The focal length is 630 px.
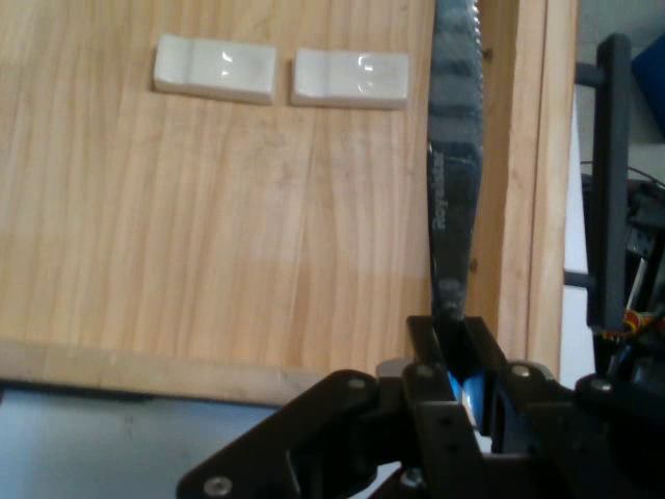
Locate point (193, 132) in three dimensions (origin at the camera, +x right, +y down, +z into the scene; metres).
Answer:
(-0.090, -0.075, 0.407)

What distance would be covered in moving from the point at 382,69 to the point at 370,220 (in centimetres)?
9.8

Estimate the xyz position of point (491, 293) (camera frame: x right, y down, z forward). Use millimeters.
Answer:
(80, 23, 318)

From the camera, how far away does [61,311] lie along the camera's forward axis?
383mm

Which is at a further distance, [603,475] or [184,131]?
[184,131]

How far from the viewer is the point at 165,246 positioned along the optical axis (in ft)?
1.290

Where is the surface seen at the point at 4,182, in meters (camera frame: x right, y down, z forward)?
(-0.205, -0.041, 0.395)

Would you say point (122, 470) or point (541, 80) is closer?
point (541, 80)

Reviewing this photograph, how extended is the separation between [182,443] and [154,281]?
10.3cm

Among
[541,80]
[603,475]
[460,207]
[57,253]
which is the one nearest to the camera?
[603,475]

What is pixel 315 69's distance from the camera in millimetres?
404

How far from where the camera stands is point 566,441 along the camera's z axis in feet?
0.350

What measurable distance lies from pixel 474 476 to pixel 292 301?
299 mm

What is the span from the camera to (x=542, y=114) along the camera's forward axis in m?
0.327

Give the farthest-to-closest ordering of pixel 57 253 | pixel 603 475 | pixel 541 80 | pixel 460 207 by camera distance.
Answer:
pixel 57 253 > pixel 541 80 > pixel 460 207 > pixel 603 475

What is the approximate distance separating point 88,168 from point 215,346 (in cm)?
13.8

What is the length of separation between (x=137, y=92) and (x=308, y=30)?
11.9 cm

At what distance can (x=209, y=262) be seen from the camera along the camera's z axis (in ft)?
1.291

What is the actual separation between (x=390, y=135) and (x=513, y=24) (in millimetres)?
105

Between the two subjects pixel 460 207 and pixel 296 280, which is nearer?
pixel 460 207

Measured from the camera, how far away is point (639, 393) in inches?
5.26

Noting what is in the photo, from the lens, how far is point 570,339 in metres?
0.428

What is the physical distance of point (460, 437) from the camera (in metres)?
0.108
